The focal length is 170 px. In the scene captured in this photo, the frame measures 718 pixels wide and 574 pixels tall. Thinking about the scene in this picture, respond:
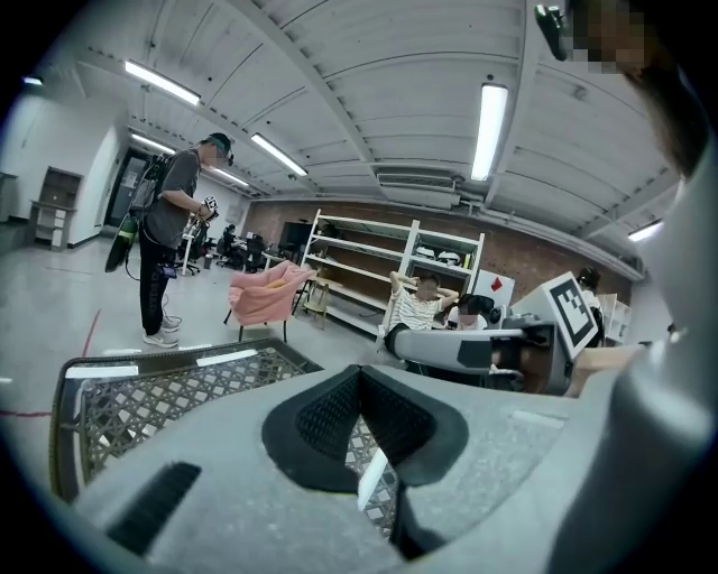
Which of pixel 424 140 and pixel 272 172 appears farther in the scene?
pixel 272 172

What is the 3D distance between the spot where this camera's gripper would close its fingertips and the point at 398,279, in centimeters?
171.5

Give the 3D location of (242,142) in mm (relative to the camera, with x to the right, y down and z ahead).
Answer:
(-2454, -2953, 2526)

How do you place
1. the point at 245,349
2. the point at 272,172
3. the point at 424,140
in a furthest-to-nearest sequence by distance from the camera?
the point at 272,172
the point at 424,140
the point at 245,349

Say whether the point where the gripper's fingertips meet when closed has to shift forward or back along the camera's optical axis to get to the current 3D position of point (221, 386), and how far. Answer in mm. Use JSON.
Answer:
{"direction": "forward", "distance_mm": 177}

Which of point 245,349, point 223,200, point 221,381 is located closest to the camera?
point 221,381

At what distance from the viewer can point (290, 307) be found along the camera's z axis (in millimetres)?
1624

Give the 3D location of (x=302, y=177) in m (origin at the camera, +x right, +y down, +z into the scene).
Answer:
(-1.434, -2.648, 3.749)

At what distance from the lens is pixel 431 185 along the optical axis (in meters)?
2.369

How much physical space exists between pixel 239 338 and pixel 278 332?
68.3 cm

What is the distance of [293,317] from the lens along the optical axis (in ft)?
8.459

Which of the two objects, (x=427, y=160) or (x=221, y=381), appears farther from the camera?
(x=427, y=160)

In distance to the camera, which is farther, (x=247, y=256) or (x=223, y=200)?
(x=223, y=200)

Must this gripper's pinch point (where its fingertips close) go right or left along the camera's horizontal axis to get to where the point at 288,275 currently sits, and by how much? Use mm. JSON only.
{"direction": "left", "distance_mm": 816}

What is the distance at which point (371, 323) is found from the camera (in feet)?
9.851

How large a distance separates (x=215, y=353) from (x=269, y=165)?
4.776 metres

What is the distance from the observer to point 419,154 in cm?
211.3

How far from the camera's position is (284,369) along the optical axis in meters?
0.436

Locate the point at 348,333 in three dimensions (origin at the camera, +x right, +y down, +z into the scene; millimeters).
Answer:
(-179, 833, 2680)

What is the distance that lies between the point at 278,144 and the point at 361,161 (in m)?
1.735

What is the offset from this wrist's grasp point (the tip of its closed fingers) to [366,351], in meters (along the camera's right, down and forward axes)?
(0.089, 0.905, 2.132)

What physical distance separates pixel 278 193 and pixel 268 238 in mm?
1628

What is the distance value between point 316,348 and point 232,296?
43.70 inches

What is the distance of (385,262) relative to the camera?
3.304 m

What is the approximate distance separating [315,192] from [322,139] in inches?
78.72

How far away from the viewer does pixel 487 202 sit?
2.265m

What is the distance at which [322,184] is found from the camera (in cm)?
404.1
